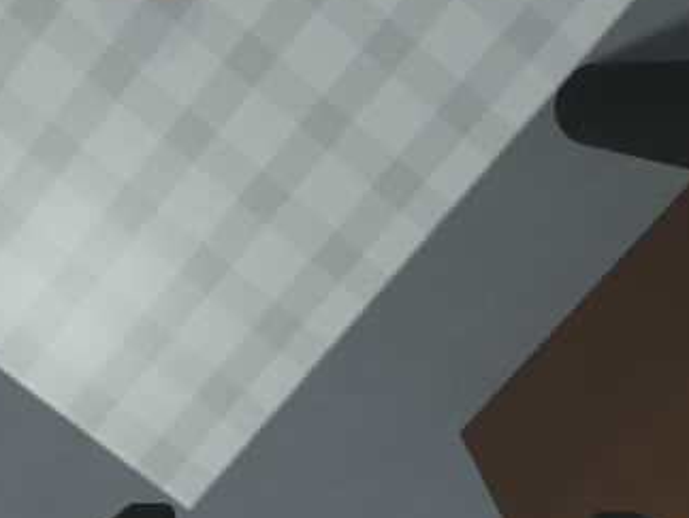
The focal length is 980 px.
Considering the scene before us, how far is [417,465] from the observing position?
1.176 metres

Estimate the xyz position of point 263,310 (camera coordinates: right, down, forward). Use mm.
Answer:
(-35, 22, 416)

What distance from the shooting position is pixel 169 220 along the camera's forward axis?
407 mm

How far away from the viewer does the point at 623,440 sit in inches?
34.26

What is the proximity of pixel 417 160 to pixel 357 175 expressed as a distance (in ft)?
0.083

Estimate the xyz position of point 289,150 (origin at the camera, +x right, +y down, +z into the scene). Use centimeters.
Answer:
(-2.3, -4.5, 40.5)

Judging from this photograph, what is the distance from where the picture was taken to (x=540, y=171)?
112.0 cm

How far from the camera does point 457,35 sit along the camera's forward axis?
40.1 centimetres

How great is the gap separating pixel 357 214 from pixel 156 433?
0.427 ft

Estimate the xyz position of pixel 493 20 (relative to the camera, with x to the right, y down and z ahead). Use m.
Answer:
(0.059, -0.095, 0.401)

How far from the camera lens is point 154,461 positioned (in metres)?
0.426

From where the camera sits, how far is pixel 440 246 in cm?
112.8

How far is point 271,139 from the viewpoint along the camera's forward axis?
15.88 inches

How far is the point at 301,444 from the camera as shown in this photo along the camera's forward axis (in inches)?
45.73
